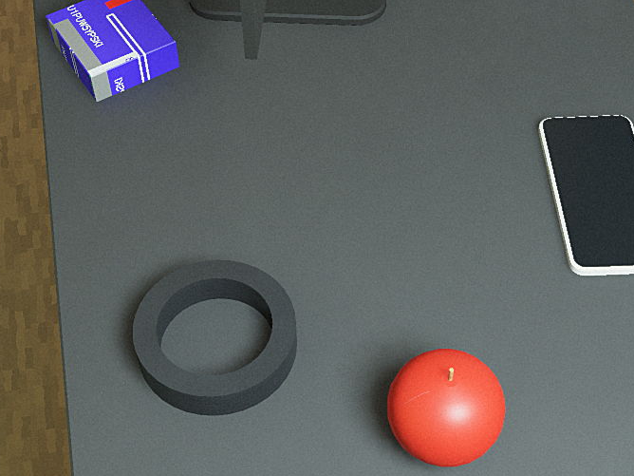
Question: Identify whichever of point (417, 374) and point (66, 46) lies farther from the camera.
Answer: Point (66, 46).

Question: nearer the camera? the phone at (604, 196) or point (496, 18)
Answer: The phone at (604, 196).

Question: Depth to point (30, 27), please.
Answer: 219.1 centimetres.

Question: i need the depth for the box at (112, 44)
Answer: 88.2 centimetres.

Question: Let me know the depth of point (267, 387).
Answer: 70.1 centimetres.

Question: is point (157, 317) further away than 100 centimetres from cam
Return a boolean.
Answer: False

